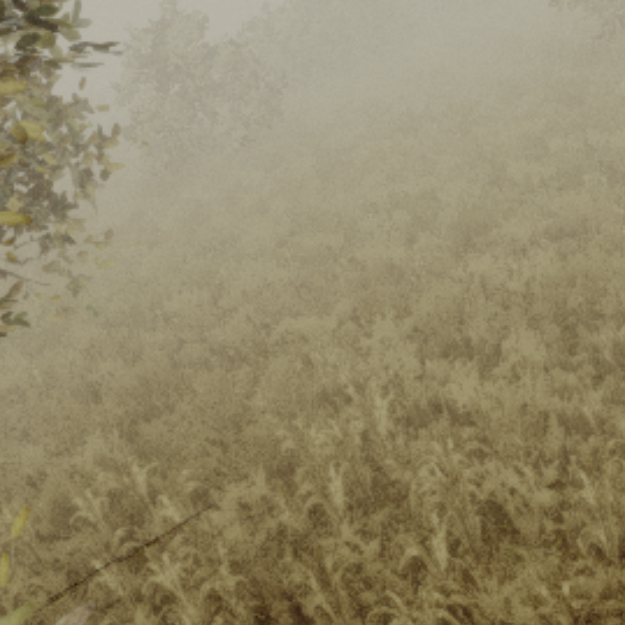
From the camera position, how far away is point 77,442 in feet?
23.6

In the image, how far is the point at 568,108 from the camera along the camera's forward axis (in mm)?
10837

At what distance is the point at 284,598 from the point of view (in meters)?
4.63

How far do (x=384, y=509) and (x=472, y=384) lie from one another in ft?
3.80

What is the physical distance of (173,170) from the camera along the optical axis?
16.8 m

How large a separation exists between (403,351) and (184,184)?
1131 cm

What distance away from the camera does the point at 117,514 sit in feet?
18.6

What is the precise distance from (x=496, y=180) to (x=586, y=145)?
1247 mm

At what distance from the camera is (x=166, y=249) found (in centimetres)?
1151

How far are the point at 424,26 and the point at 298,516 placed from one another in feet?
73.3

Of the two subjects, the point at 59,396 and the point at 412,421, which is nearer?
the point at 412,421

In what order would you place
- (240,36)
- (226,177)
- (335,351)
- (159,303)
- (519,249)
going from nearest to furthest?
(335,351)
(519,249)
(159,303)
(226,177)
(240,36)

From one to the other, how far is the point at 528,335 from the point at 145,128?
12712 millimetres

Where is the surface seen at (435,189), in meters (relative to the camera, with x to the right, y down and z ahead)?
(1.71, -1.72, 10.41)

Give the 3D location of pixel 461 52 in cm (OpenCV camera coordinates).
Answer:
(369, -648, 1858)

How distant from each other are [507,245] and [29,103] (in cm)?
624

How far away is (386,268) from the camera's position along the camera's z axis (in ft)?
26.0

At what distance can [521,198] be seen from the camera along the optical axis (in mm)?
8350

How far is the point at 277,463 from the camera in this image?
5786mm

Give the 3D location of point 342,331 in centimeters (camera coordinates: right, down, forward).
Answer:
(30, 19, 754)

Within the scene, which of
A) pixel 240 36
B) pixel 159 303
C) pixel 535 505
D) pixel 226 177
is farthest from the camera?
pixel 240 36

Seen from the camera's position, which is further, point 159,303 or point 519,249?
point 159,303

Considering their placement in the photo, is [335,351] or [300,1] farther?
[300,1]
